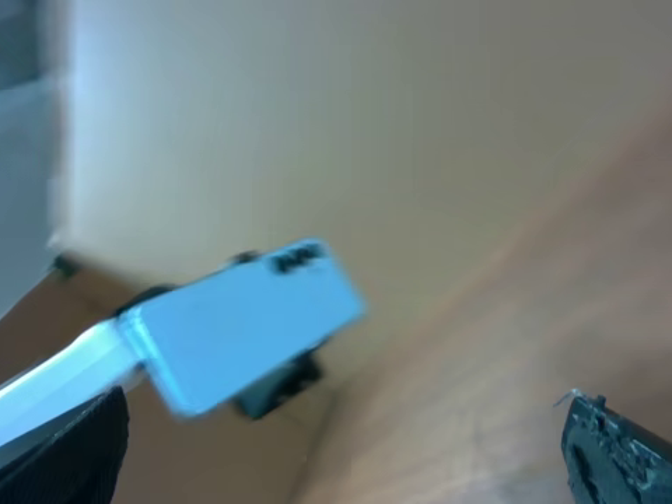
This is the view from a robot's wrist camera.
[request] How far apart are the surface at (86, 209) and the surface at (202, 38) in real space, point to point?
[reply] Roughly 544 millimetres.
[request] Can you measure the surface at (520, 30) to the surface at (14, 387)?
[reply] Roughly 599 millimetres.
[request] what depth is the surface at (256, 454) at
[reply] Roughly 1004 millimetres.
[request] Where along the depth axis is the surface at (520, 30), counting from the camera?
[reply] Roughly 502 millimetres.
